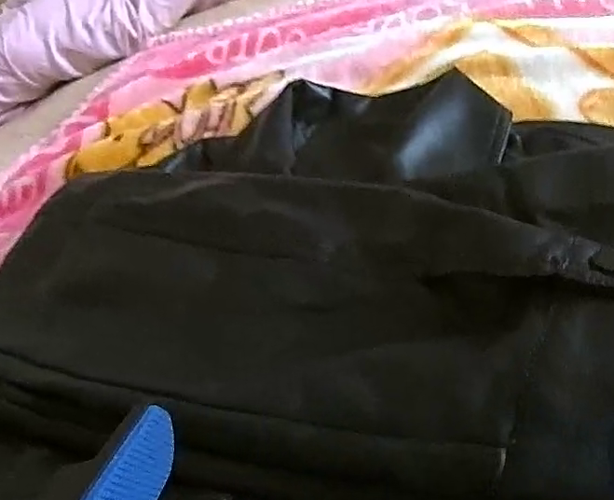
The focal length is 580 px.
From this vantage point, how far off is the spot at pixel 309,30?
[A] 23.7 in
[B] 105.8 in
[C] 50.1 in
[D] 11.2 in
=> [A] 23.7 in
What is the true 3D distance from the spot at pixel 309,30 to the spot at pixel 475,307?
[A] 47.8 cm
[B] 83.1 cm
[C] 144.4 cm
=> [A] 47.8 cm
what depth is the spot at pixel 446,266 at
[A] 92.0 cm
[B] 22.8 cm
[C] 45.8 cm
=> [B] 22.8 cm
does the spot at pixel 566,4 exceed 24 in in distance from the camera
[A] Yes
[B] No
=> [B] No
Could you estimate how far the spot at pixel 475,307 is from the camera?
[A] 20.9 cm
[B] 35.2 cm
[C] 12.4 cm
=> [A] 20.9 cm
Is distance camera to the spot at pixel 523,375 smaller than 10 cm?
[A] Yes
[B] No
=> [B] No
